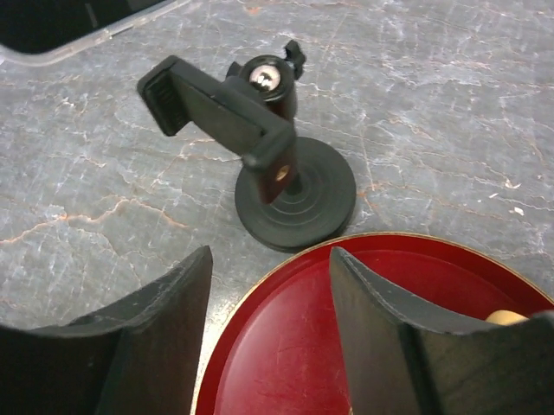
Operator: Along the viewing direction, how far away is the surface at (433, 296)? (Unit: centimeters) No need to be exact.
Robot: I'd estimate 27 centimeters.
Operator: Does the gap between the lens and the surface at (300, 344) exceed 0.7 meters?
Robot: nope
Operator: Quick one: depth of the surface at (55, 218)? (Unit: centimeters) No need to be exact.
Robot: Looks like 35 centimeters.
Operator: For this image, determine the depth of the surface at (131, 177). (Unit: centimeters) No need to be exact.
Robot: 35 centimeters.
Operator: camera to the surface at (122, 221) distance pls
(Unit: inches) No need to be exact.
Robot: The surface at (122, 221) sits about 13 inches away.
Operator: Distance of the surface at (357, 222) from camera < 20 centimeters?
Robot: nope
